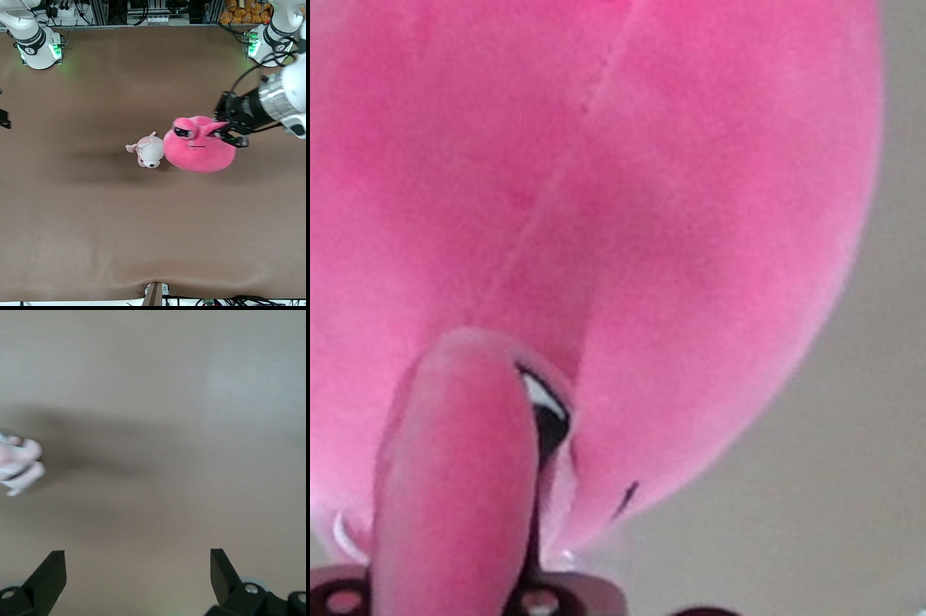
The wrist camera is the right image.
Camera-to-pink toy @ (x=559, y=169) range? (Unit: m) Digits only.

0.180

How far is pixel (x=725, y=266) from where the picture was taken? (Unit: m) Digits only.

0.185

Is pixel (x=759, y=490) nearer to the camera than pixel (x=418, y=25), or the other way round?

pixel (x=418, y=25)

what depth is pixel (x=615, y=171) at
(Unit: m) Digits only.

0.180

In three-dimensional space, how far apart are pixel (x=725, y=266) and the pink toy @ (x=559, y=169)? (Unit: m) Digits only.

0.037

